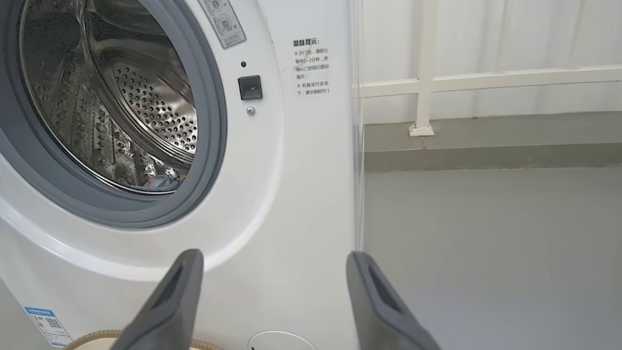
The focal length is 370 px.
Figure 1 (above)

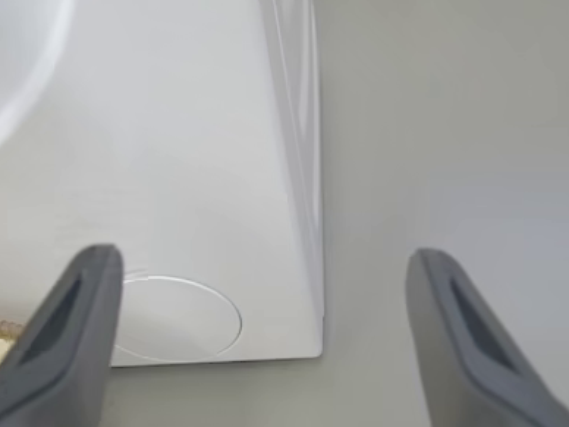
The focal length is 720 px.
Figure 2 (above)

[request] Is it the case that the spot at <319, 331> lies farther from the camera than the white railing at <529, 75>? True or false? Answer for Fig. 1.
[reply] false
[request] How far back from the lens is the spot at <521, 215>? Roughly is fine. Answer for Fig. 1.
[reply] 872 mm
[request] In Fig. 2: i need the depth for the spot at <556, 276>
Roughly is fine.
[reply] 584 mm
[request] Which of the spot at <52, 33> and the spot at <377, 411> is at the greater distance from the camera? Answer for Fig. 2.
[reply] the spot at <377, 411>
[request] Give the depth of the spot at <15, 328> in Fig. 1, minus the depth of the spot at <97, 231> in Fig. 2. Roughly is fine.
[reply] 219 mm
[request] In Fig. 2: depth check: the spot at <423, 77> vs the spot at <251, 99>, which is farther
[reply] the spot at <423, 77>
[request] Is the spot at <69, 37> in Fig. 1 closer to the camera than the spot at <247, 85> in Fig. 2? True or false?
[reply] false
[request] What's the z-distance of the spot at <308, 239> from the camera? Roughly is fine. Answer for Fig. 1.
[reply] 398 mm
